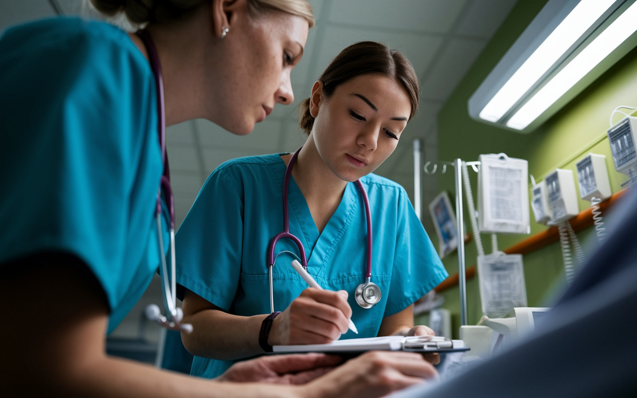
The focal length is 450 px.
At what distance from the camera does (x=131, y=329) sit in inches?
464

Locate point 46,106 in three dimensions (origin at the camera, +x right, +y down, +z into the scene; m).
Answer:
(-0.27, -0.09, 0.46)

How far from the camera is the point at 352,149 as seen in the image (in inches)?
45.3

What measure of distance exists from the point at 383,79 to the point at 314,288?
0.62 m

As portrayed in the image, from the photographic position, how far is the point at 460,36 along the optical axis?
2.66m

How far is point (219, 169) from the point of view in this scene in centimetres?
118

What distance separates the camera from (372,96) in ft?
3.75

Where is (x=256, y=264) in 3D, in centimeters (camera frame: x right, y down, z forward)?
(-15, 15, 106)

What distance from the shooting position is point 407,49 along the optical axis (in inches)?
108

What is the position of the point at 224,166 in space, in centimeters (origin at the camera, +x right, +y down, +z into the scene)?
(-25, -8, 118)

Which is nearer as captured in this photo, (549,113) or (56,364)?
(56,364)

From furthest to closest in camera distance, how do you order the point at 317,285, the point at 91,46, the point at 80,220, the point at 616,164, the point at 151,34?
1. the point at 616,164
2. the point at 317,285
3. the point at 151,34
4. the point at 91,46
5. the point at 80,220

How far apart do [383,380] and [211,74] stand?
0.52 meters

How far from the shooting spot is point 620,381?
1.11 ft

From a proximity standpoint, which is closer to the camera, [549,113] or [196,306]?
[196,306]

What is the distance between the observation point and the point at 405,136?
362cm

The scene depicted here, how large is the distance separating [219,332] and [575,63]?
1485mm

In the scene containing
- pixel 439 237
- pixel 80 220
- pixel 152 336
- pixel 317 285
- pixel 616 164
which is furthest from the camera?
pixel 152 336

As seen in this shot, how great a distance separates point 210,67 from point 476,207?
236cm

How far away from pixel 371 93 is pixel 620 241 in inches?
33.5

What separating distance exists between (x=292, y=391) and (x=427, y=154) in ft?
12.2

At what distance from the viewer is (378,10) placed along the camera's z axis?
2.49 metres

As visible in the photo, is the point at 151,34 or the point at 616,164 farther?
the point at 616,164
